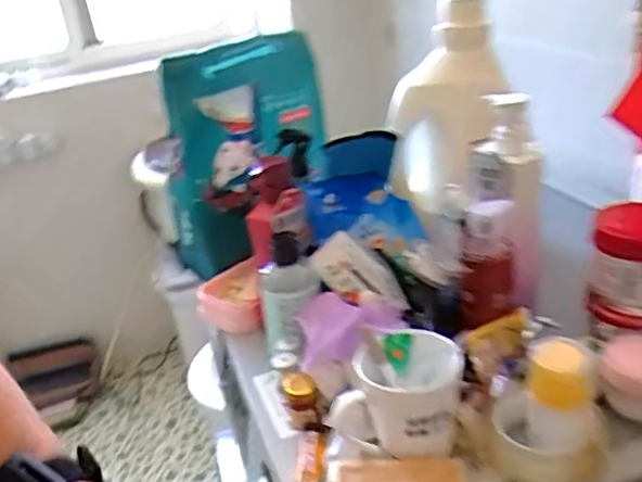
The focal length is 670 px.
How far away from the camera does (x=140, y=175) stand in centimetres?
170.2

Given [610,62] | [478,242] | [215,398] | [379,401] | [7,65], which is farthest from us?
[7,65]

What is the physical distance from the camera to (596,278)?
0.63 m

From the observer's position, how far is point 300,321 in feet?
2.11

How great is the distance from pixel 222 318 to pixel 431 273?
0.841ft

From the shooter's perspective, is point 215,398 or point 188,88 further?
point 215,398

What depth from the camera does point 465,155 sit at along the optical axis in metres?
0.77

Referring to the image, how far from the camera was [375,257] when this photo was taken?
2.309ft

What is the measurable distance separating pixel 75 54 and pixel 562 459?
5.569ft

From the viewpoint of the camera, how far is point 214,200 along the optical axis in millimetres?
808

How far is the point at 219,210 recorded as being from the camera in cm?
81.4

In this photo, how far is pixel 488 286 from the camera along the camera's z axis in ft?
2.08

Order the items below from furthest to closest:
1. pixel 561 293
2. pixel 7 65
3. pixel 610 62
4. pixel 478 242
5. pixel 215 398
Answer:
pixel 7 65 > pixel 215 398 > pixel 610 62 > pixel 561 293 > pixel 478 242

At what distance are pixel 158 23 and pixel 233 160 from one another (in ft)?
3.98

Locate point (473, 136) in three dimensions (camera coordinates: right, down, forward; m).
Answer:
(0.168, -0.115, 0.737)

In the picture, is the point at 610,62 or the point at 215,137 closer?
the point at 215,137

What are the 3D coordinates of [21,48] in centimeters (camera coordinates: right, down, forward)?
(-82.1, -52.7, 183.4)

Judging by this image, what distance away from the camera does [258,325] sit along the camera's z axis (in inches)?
29.67

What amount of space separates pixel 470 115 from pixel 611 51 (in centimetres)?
30.4

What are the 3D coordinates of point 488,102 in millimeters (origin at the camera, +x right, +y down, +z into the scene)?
(169, -140, 676)

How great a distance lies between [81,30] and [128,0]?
167mm

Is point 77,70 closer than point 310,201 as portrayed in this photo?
No

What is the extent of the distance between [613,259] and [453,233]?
0.16 meters
